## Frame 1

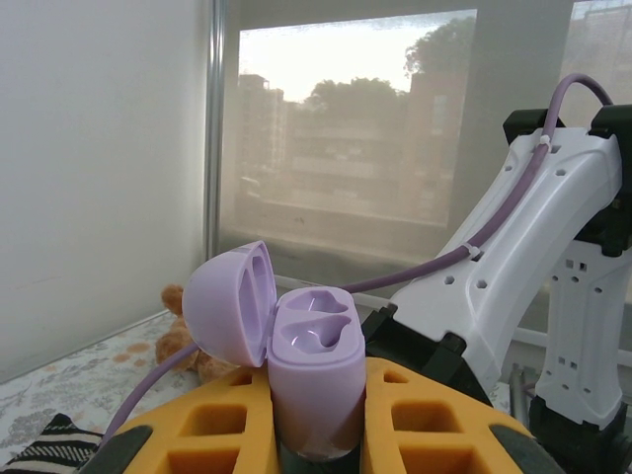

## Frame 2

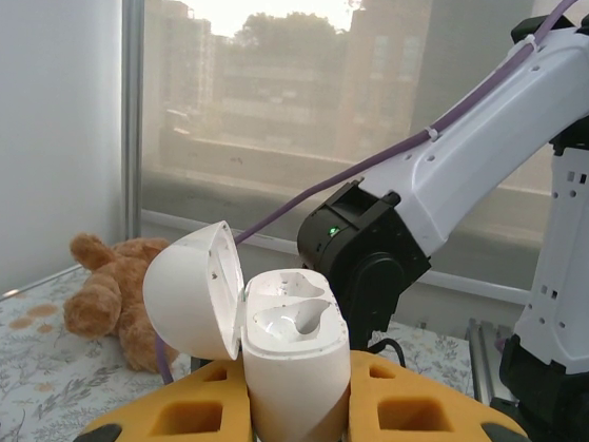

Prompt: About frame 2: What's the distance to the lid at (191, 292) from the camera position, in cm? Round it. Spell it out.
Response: Seven centimetres

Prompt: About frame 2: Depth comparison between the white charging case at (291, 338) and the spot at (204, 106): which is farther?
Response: The spot at (204, 106)

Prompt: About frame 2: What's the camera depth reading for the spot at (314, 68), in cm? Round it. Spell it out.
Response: Seventy-nine centimetres

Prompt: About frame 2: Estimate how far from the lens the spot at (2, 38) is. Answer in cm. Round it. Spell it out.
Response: Sixty-two centimetres

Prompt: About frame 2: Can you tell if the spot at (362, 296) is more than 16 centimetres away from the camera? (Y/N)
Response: Y

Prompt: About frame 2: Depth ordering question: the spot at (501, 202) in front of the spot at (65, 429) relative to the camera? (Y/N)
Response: N

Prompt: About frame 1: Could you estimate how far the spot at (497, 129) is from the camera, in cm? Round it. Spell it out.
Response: Seventy-five centimetres

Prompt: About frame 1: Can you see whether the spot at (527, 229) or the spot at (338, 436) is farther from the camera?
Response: The spot at (527, 229)

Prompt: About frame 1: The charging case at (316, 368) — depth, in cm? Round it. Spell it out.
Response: Seven centimetres

